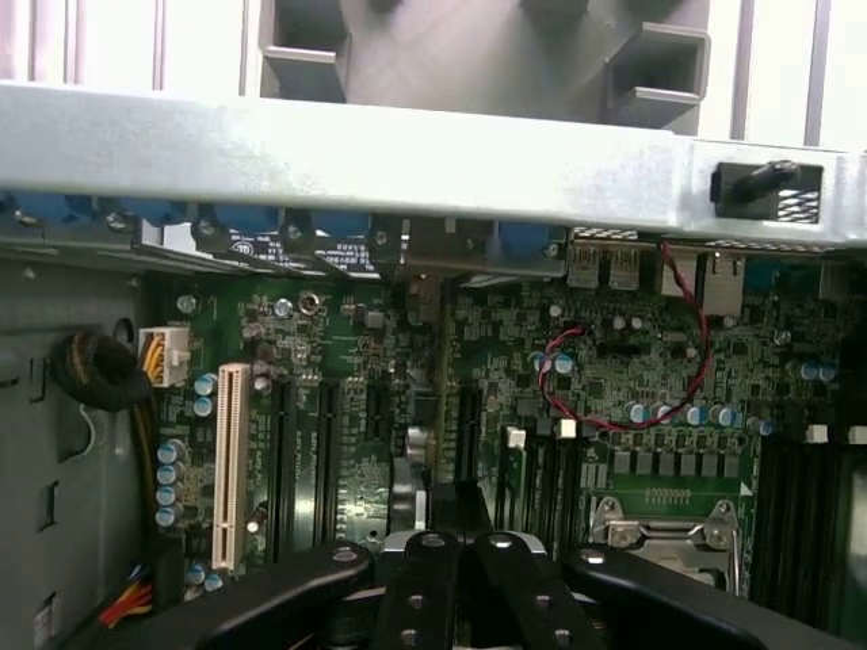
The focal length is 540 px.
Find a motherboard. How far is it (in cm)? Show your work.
Position in the image: (374, 402)
Edges: (160, 429), (821, 426)
Size in the image = sqrt((821 - 160)**2 + (429 - 426)**2) = 661 px
Real size ~ 29.3 cm
Depth = focal length * real size / size in the image = 540 * 29.3 / 661 = 23.9 cm
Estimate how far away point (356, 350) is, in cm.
23.8
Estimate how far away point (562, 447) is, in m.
0.241
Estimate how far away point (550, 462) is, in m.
0.241
